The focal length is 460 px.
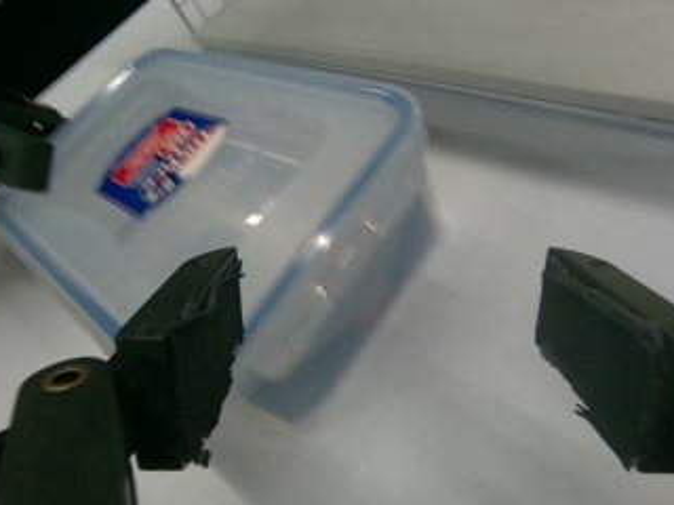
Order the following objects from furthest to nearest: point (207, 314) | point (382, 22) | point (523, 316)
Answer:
1. point (382, 22)
2. point (523, 316)
3. point (207, 314)

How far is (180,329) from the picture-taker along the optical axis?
7.0 cm

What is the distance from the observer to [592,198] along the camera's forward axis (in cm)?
18.3

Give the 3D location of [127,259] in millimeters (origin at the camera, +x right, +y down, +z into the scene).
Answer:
(-73, 3, 161)

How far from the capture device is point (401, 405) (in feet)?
0.559

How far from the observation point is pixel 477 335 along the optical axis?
17.3cm

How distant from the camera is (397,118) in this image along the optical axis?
154mm

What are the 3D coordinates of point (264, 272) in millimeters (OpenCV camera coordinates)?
(-22, 6, 138)

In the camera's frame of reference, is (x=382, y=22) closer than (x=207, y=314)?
No

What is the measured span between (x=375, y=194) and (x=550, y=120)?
119 millimetres

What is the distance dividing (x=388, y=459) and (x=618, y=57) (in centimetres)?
19.6

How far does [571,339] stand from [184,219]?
0.127m

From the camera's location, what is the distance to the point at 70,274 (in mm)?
172

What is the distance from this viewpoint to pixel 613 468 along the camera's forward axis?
136 mm

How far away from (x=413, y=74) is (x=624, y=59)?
4.01 inches

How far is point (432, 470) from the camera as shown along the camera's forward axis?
0.508 feet

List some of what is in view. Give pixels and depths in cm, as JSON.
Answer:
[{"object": "container", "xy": [220, 198], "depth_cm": 16.0}]

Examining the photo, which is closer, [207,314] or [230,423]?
[207,314]
